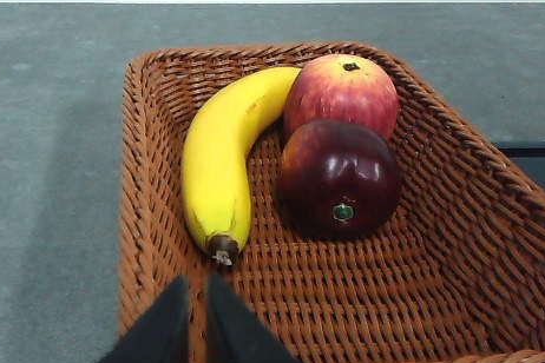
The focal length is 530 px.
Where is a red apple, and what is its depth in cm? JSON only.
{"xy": [336, 85], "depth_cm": 32.2}
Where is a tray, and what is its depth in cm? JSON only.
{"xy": [431, 315], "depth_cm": 25.9}
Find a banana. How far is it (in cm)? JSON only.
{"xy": [227, 126], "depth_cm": 32.3}
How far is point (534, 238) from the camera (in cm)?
24.0
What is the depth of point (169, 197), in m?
0.282
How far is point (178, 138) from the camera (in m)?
0.381
